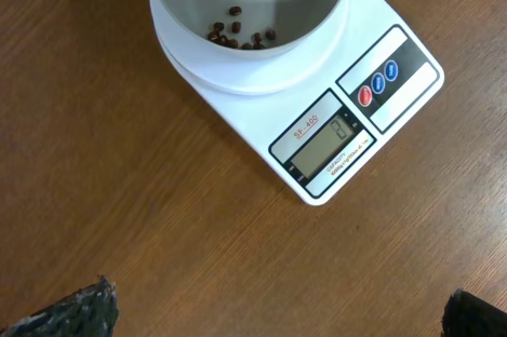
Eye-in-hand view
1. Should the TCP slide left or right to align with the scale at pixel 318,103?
right
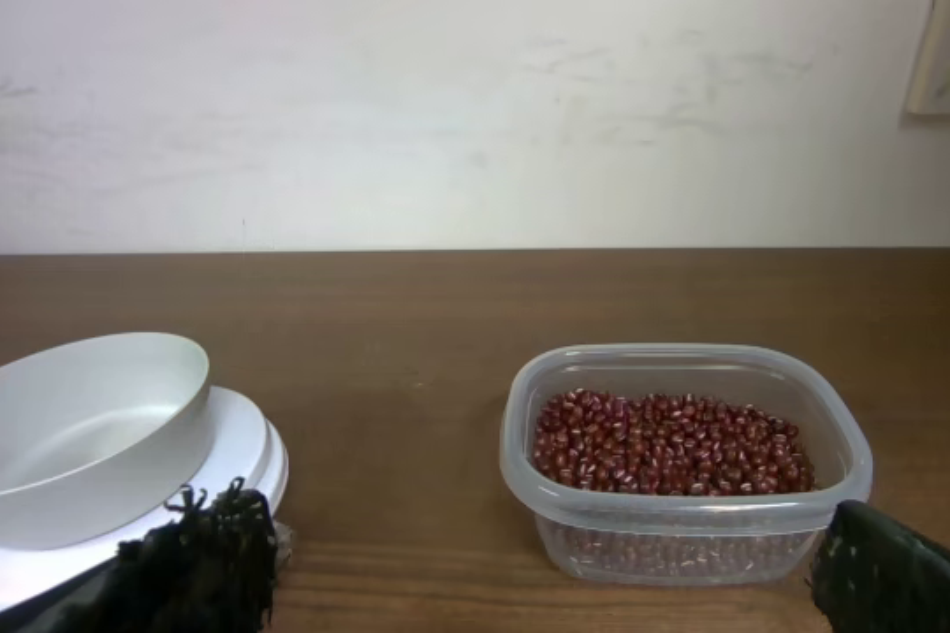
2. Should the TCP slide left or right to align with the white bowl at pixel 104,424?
left
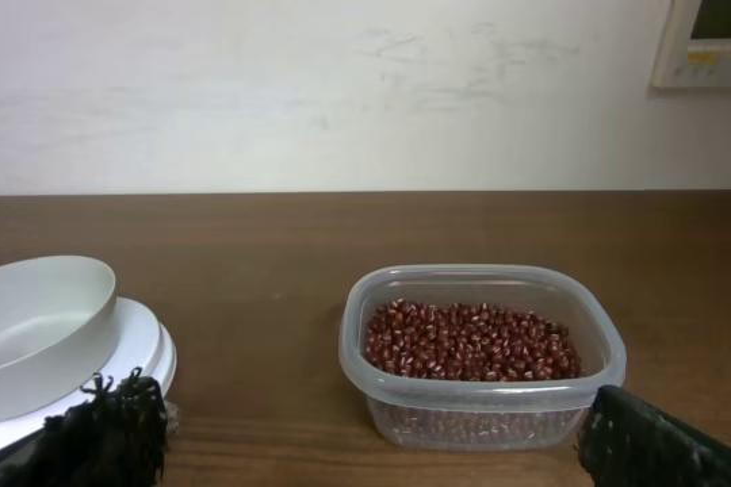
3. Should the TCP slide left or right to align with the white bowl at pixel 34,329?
left
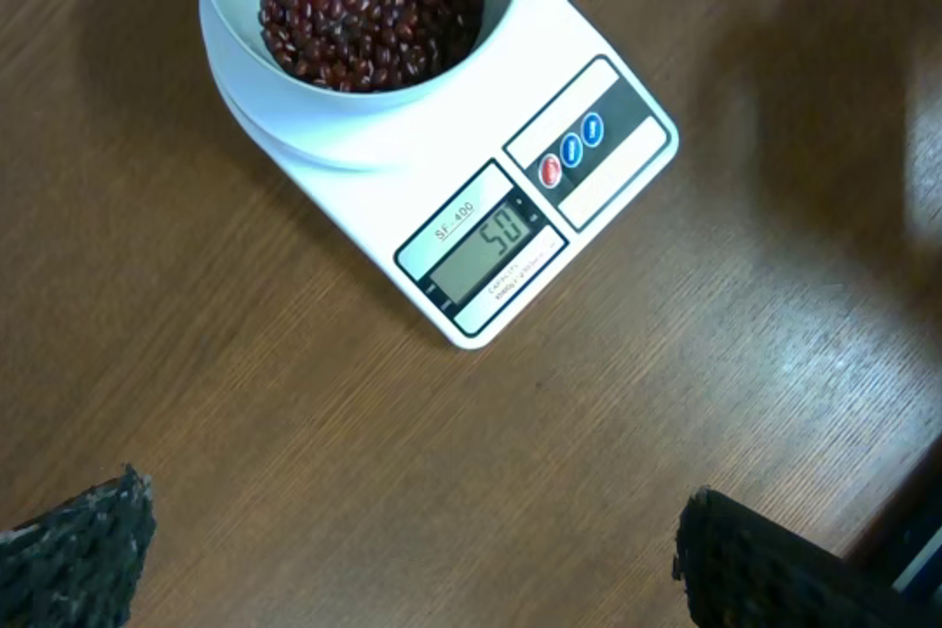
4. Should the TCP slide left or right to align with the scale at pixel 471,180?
right
